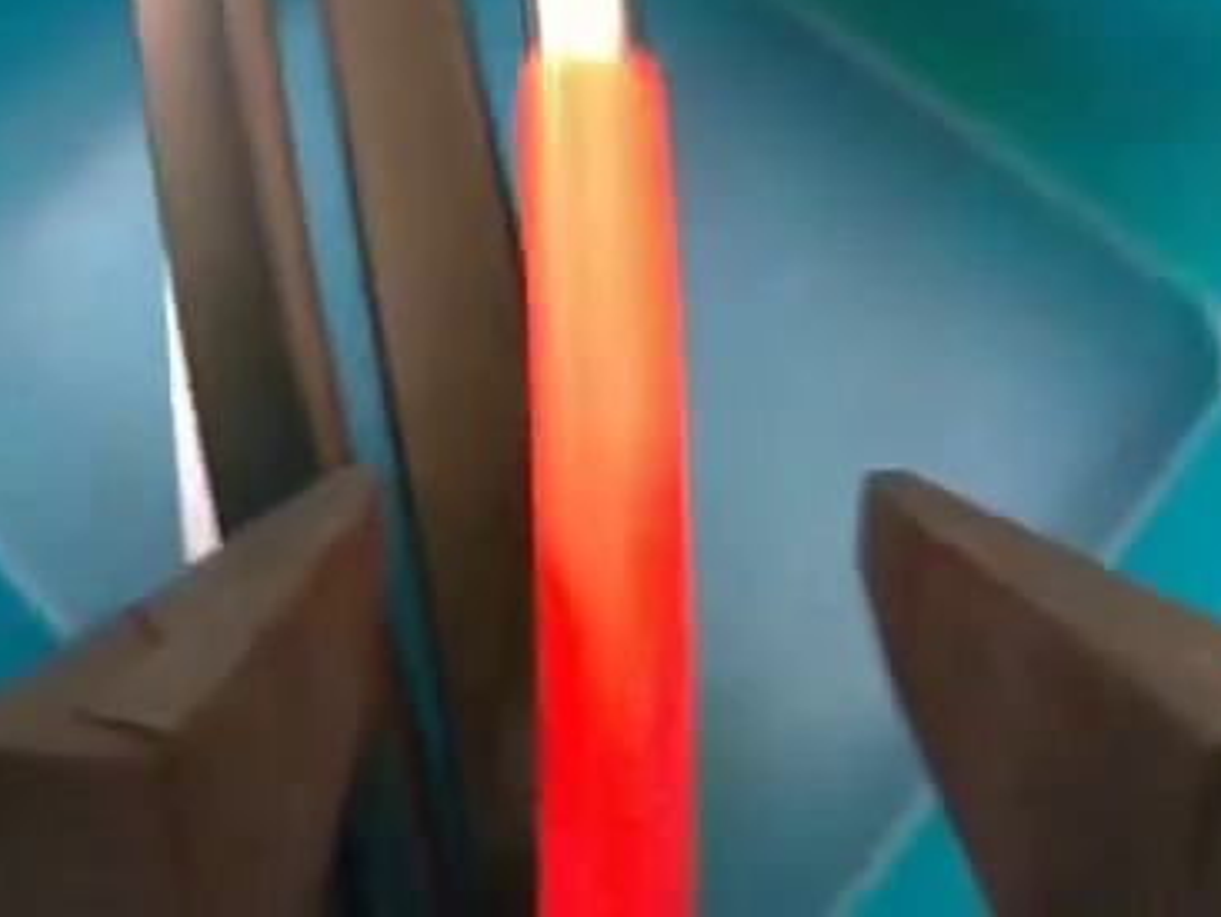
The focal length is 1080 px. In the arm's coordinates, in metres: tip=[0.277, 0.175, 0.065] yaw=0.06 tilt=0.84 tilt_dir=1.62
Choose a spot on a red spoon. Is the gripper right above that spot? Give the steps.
Red spoon: at (598, 388)
Where the gripper would land: (623, 527)
Gap right in the picture ≈ -0.003 m
Gap up in the picture ≈ 0.014 m
Picture right, in the arm's axes = (cos(yaw), sin(yaw)) = (cos(0.06), sin(0.06)) = (0.998, 0.060)
Picture up, in the arm's axes = (-sin(yaw), cos(yaw)) = (-0.060, 0.998)
Move = gap right × picture right + gap up × picture up = -0.003 × (0.998, 0.060) + 0.014 × (-0.060, 0.998) = (-0.004, 0.014) m
New position = tip + move = (0.277, 0.175) + (-0.004, 0.014) = (0.273, 0.189) m
Distance to move = √((-0.004)² + 0.014²) = 0.015 m
Lined up (within 0.02 m)? 0.015 < 0.02, so yes
